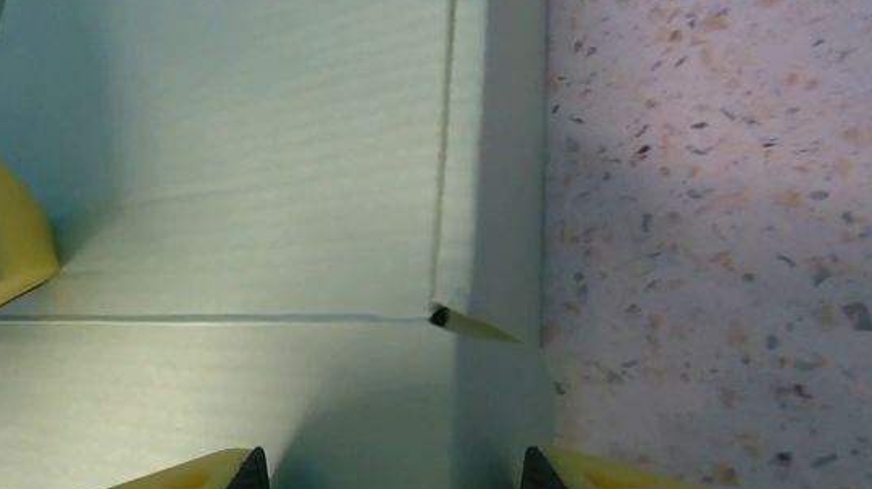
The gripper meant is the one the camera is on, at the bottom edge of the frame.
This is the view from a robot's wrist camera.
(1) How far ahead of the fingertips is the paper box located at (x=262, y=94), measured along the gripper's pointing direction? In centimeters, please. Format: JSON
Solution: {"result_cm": 4.7}
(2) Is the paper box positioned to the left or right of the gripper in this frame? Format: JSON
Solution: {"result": "left"}
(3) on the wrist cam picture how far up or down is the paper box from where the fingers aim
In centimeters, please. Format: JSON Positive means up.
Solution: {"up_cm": 4.6}
